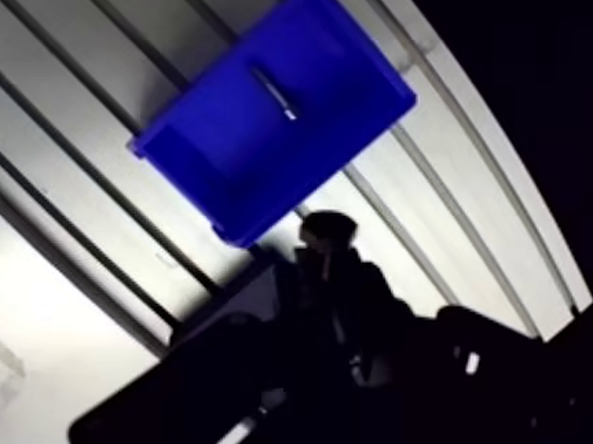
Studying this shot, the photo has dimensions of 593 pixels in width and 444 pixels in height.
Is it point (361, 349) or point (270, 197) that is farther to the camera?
point (270, 197)

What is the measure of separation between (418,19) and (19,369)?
18.31 inches

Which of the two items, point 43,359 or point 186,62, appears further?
point 43,359

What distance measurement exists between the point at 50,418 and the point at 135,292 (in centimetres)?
17.5

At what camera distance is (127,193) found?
399 millimetres

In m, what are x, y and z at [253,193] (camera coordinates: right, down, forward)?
(-0.031, -0.021, 0.388)

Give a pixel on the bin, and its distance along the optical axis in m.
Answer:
(337, 81), 0.384 m

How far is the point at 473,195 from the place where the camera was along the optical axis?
437 millimetres

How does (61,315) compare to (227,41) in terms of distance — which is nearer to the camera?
(227,41)

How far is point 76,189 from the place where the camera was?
1.289 ft

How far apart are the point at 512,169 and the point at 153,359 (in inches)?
14.07

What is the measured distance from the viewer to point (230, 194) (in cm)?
39.4

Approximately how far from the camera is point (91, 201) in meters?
0.399

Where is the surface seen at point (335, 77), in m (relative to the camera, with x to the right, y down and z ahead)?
(0.030, -0.107, 0.383)

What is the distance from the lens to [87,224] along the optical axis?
1.330ft

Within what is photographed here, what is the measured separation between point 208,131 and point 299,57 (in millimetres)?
88

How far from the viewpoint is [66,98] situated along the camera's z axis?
365 millimetres

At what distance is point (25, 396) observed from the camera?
44.8cm
